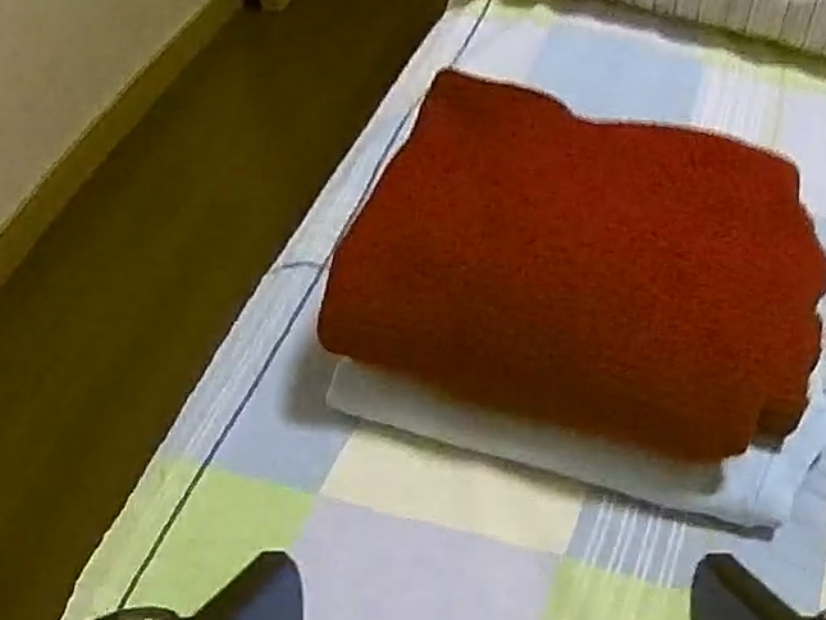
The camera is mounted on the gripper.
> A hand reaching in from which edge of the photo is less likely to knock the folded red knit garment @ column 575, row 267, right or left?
Left
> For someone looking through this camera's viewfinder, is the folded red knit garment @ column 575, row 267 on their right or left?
Right
